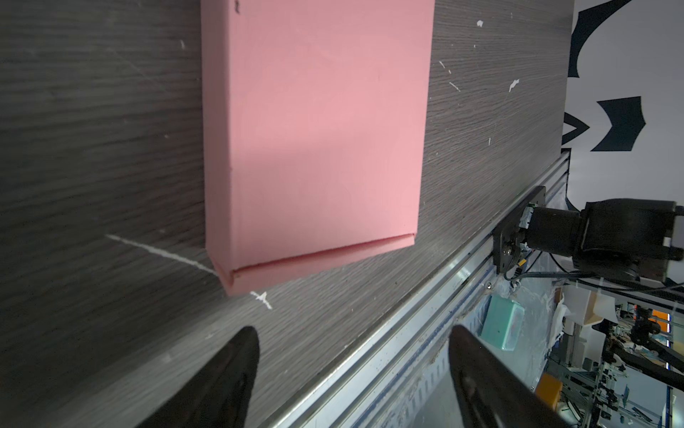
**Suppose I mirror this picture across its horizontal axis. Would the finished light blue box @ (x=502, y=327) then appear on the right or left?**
right

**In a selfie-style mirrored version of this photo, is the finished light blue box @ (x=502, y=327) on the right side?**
no

